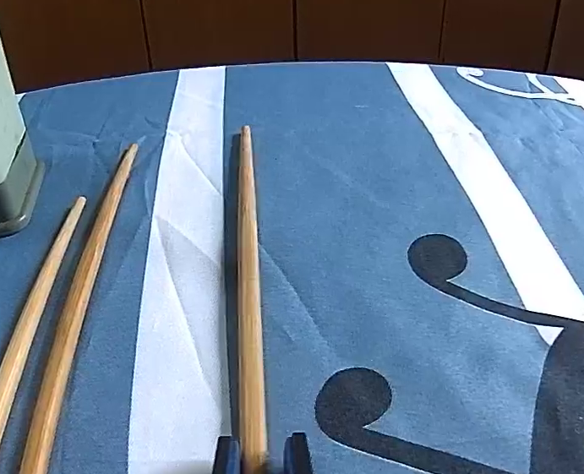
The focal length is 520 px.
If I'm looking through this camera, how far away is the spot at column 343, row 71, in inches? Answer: About 12.1 inches from the camera.
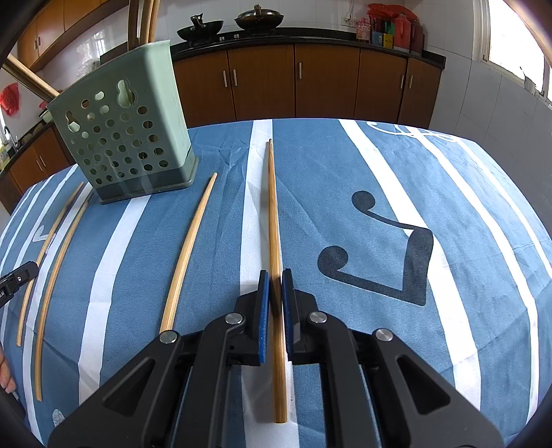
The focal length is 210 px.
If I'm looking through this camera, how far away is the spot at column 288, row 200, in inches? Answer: About 6.9 inches from the camera.
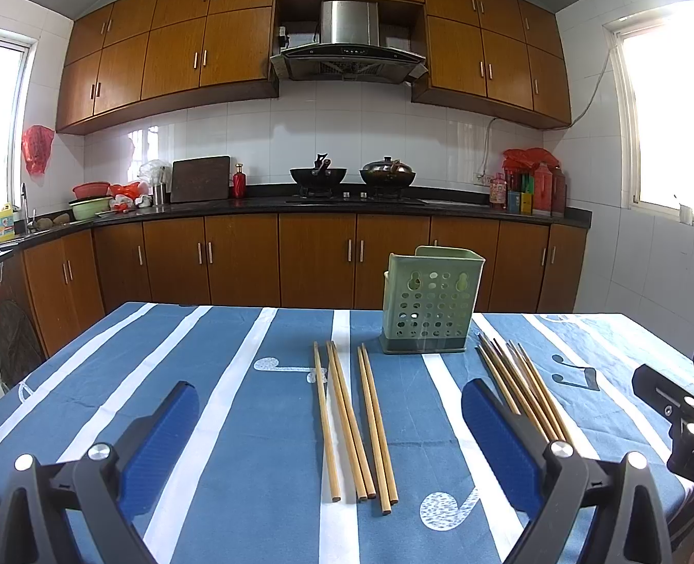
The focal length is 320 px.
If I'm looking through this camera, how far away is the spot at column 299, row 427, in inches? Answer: About 11.1 inches from the camera.
